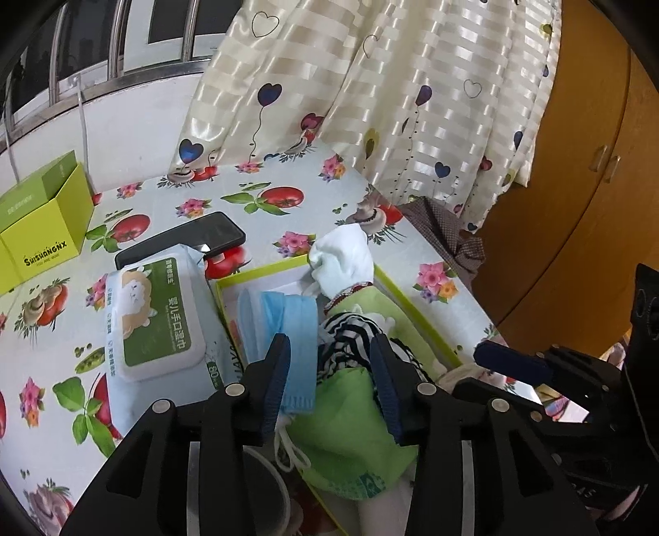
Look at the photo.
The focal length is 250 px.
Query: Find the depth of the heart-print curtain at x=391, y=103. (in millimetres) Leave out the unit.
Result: 418
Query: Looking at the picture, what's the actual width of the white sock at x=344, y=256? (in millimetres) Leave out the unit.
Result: 59
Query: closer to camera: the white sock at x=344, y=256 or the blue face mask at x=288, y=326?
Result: blue face mask
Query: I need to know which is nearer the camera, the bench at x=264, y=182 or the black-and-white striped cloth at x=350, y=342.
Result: black-and-white striped cloth
